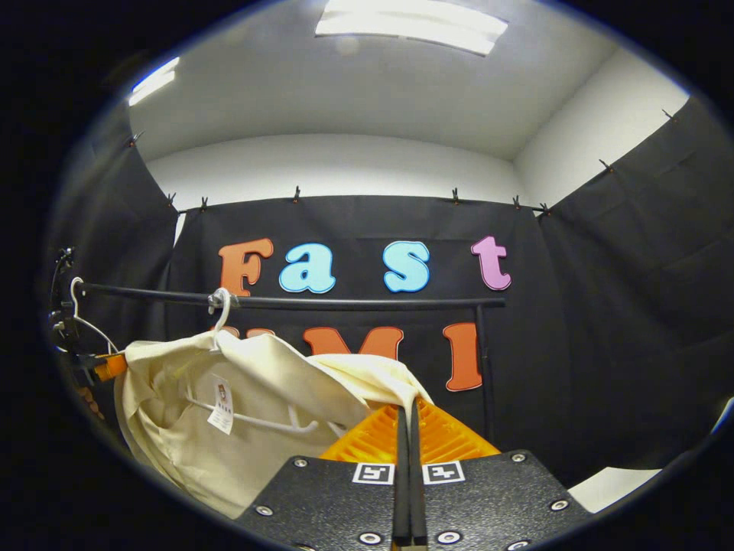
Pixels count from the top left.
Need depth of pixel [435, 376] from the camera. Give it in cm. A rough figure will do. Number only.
79
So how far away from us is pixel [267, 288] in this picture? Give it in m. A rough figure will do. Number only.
0.99
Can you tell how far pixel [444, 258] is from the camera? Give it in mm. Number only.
1037
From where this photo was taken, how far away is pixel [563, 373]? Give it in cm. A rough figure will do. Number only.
75
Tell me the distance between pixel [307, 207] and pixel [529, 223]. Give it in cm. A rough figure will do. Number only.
126
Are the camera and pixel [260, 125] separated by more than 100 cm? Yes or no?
Yes
